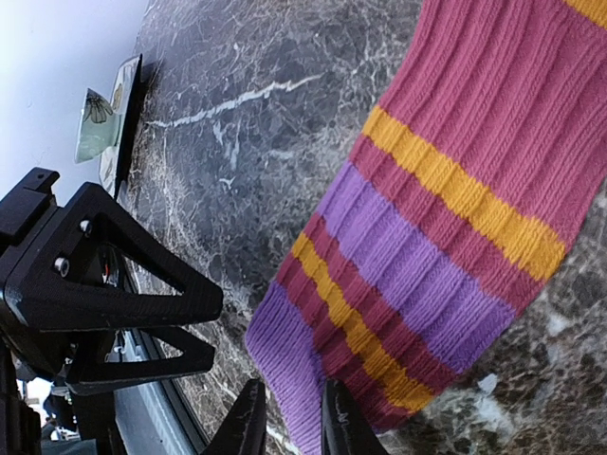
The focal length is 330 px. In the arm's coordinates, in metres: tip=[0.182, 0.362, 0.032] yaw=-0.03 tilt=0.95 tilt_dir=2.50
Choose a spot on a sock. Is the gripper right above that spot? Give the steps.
Sock: pixel (450, 215)
Going straight down, the gripper lands at: (345, 372)
Offset right in the image ≈ 0.040 m
Offset up in the image ≈ 0.054 m
Image right, in the arm's axes = (cos(yaw), sin(yaw)) = (cos(-0.03), sin(-0.03)) = (1.000, -0.030)
Image up, in the arm's axes = (-sin(yaw), cos(yaw)) = (0.030, 1.000)
Move = offset right * image right + offset up * image up = 0.040 * (1.000, -0.030) + 0.054 * (0.030, 1.000) = (0.042, 0.053) m
New position = tip + move = (0.182, 0.362) + (0.042, 0.053) = (0.224, 0.415) m
Distance to move = sqrt(0.042^2 + 0.053^2) = 0.068 m
Lined up (within 0.02 m)? 0.068 >= 0.02, so no
